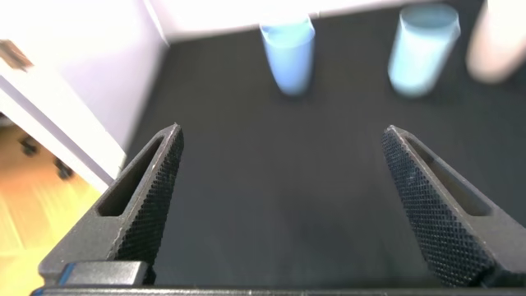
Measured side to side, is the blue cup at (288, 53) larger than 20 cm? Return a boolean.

False

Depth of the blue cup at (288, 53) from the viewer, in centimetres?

That's 40.2 cm.

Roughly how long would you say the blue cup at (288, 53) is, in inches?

5.0 in, roughly.

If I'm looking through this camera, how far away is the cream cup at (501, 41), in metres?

Its depth is about 0.363 m.

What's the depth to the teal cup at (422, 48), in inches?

Approximately 14.2 in.

